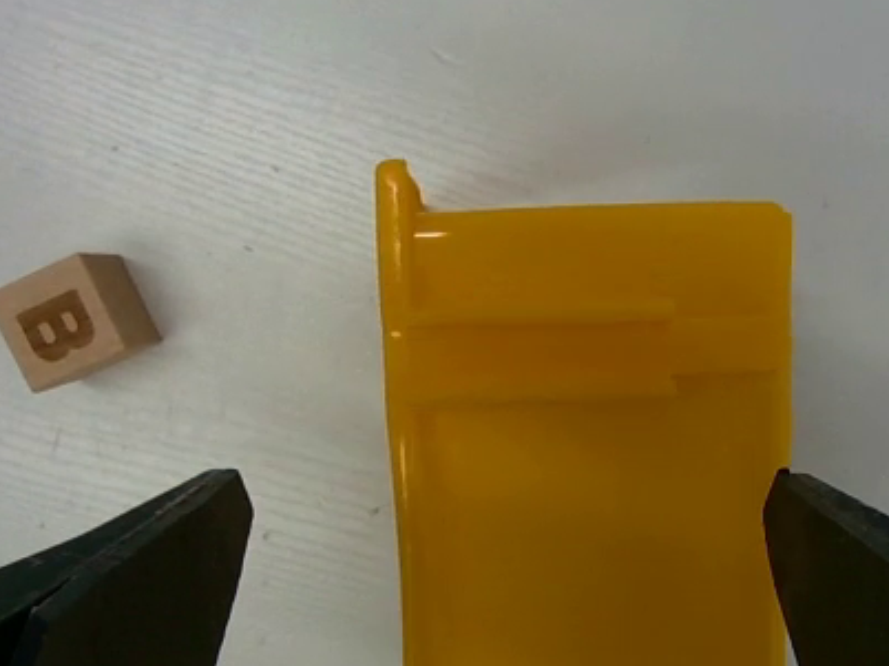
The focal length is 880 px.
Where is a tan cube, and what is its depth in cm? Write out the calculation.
Pixel: (74, 317)
Opposite edges: (9, 347), (135, 290)
Apparent size = sqrt((135 - 9)^2 + (347 - 290)^2) = 138 px
Real size ≈ 3.8 cm
Distance from the camera = focal length * real size / apparent size = 880 * 3.8 / 138 = 24.2 cm
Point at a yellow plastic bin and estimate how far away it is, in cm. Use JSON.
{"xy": [589, 355], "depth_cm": 16.1}
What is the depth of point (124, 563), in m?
0.103
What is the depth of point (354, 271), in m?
0.268
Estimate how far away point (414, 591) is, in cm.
16.6
